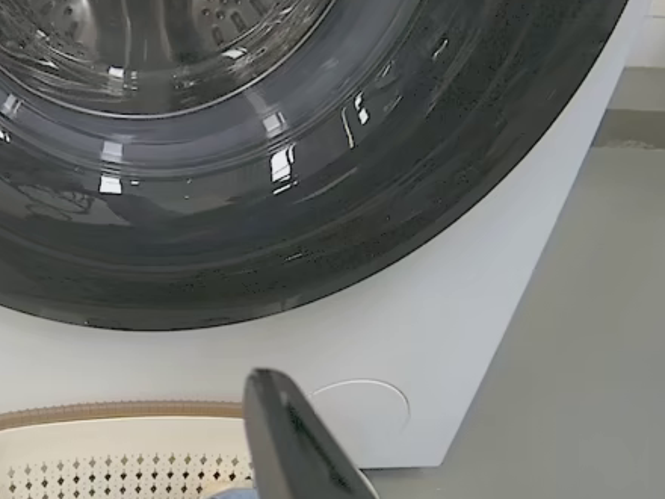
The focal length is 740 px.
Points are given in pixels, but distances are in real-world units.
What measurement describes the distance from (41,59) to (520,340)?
0.673 m

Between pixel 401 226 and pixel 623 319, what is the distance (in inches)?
25.02

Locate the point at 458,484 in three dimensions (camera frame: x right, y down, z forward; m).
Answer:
(0.109, 0.216, 0.736)

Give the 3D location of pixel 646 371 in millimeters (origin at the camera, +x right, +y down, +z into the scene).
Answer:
(337, 138, 958)

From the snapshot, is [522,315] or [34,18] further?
[522,315]

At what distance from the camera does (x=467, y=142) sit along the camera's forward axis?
0.469m

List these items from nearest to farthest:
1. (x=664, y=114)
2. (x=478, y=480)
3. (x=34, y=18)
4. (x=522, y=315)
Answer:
(x=34, y=18)
(x=478, y=480)
(x=522, y=315)
(x=664, y=114)

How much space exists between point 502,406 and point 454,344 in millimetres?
243

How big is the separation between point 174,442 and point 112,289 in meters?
0.153

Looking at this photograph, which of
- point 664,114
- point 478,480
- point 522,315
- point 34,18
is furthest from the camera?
point 664,114

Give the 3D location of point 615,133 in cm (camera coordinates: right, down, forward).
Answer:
(47.7, -20.1, 150.1)

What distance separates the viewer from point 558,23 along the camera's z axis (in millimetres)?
442

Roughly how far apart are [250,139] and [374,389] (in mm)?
255

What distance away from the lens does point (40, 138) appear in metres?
0.440

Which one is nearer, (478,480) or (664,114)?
(478,480)

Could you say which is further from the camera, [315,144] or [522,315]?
[522,315]

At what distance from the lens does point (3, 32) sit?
418 mm

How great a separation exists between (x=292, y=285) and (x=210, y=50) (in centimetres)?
15.9

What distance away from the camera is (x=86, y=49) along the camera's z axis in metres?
0.450

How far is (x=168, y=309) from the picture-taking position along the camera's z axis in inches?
18.95

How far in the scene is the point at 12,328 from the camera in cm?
49.5

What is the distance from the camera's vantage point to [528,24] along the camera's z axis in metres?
0.442

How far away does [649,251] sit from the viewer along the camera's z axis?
1.203 meters
